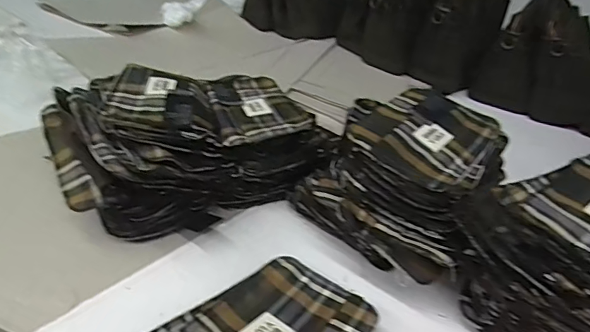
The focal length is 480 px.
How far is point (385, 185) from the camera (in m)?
0.517
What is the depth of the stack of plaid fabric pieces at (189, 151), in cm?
64.3
